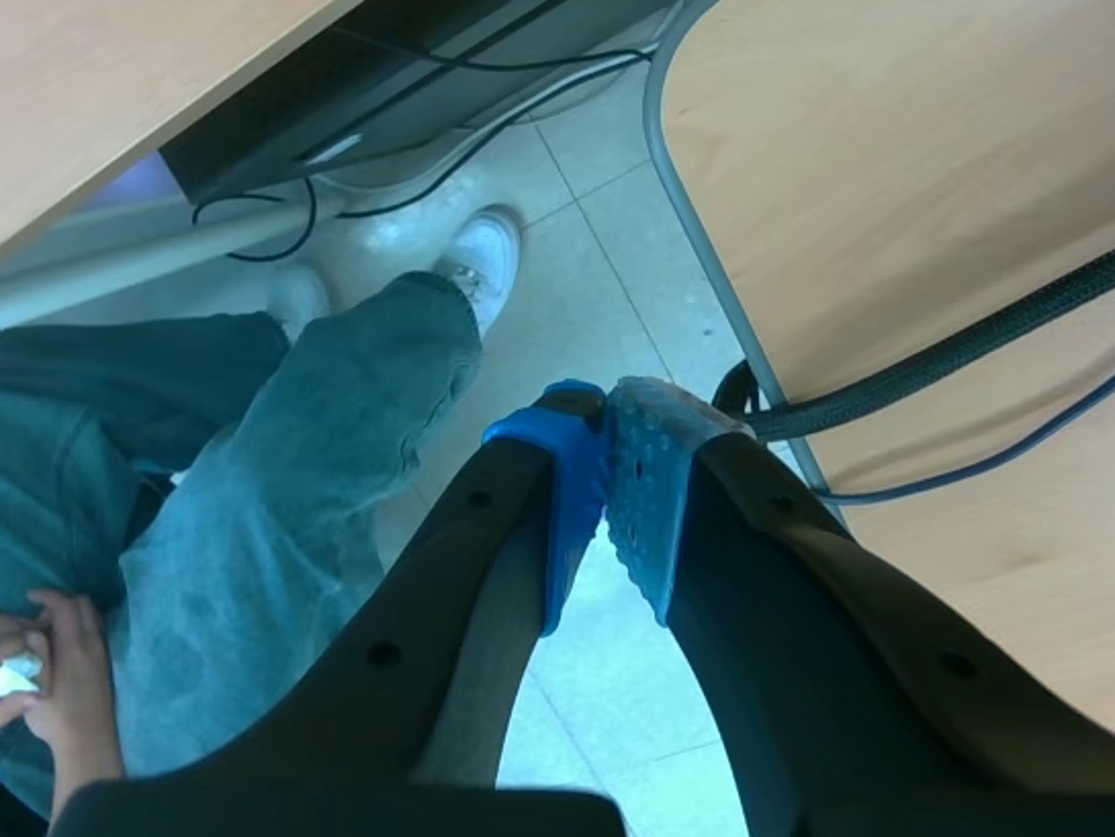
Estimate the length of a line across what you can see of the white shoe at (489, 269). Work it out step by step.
Real size ~ 10.2 cm
Edges: (450, 243), (511, 284)
Size in pixels = sqrt((511 - 450)**2 + (284 - 243)**2) = 73 px
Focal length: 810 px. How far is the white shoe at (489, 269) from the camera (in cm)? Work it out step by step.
Depth = focal length * real size / size in pixels = 810 * 10.2 / 73 = 113.2 cm
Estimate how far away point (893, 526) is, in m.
0.390
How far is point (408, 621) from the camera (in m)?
0.073
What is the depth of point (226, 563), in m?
0.713
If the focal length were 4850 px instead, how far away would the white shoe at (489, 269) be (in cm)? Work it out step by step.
Depth = focal length * real size / size in pixels = 4850 * 10.2 / 73 = 677.7 cm
